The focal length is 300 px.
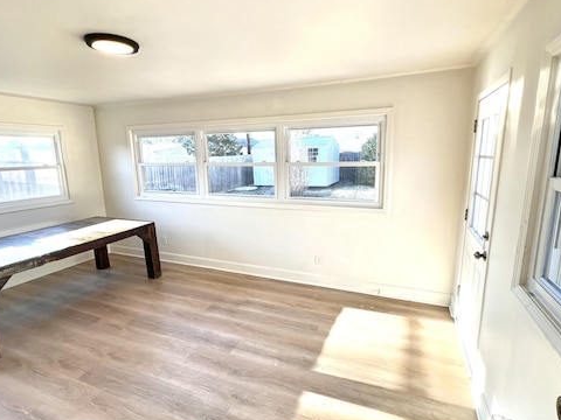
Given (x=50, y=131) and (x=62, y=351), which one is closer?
(x=62, y=351)

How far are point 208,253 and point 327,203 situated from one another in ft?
6.13

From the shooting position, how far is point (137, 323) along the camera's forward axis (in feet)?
9.57

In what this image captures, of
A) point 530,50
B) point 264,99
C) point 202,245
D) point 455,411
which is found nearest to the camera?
point 530,50

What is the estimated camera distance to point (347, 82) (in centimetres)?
312

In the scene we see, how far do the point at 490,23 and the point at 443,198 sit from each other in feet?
5.14

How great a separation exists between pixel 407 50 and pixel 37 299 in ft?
14.7

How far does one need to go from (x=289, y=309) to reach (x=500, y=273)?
197cm

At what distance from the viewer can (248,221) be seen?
393cm

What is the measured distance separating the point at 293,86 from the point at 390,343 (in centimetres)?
272

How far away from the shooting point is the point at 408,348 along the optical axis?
8.14ft

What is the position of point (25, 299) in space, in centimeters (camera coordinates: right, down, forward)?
(-290, 101, 348)

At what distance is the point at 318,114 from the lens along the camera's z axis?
328 centimetres

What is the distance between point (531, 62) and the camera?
4.64 feet

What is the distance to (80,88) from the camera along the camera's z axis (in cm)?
334

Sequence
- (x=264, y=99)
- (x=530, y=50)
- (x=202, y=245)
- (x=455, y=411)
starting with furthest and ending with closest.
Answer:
(x=202, y=245)
(x=264, y=99)
(x=455, y=411)
(x=530, y=50)

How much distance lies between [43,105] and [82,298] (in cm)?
258

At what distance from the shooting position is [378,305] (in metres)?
3.17

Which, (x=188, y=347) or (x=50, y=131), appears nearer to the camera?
(x=188, y=347)

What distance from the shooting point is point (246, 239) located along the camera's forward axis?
3.98 metres

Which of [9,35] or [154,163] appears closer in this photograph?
[9,35]

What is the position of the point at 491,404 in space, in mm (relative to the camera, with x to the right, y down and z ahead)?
(1141, 1052, 1630)

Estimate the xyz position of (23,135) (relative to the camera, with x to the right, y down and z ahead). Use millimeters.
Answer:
(-3279, -949, 3915)
